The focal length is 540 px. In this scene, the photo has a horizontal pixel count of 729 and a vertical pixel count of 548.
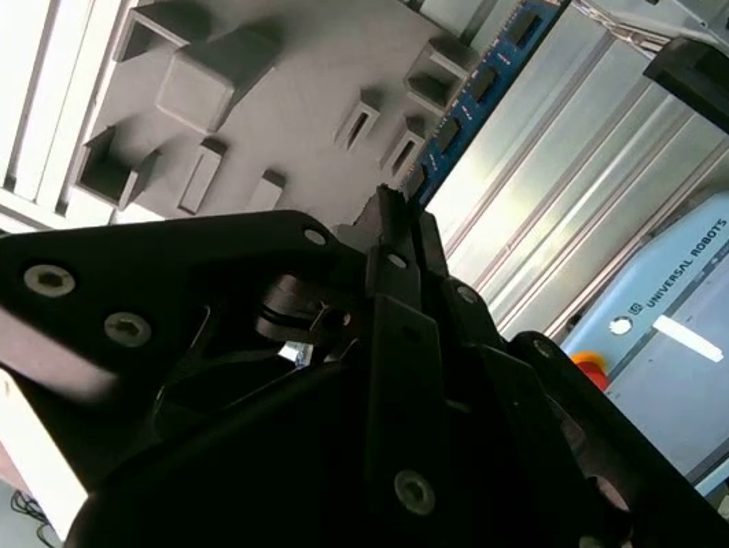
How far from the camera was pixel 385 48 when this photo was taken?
0.348m

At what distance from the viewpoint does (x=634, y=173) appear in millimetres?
393

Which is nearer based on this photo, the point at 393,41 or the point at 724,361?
the point at 393,41

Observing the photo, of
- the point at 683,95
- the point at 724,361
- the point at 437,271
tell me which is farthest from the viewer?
the point at 724,361

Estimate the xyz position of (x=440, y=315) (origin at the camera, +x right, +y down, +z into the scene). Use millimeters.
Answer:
(17, 9, 121)

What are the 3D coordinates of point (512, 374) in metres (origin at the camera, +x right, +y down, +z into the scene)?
(0.026, 0.018, 0.097)

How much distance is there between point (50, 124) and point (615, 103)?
39.7 centimetres

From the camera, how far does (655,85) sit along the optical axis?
361 mm

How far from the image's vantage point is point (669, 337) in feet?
1.409

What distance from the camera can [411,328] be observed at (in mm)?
97

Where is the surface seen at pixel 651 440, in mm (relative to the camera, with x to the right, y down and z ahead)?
(260, 151, 493)

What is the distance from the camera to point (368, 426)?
0.240 ft

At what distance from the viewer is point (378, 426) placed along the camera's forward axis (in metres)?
0.073

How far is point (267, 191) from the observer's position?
38.8 cm

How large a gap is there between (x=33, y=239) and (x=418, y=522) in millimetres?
67

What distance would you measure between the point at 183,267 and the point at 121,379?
0.083 ft

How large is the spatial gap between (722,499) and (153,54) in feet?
7.012

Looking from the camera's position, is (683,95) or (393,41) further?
(393,41)

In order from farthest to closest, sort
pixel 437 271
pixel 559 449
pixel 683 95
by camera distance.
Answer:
pixel 683 95
pixel 437 271
pixel 559 449

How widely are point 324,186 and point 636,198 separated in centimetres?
23.2

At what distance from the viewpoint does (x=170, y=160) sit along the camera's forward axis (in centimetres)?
38.8

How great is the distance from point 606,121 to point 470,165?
0.317ft

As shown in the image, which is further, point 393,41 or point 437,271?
point 393,41
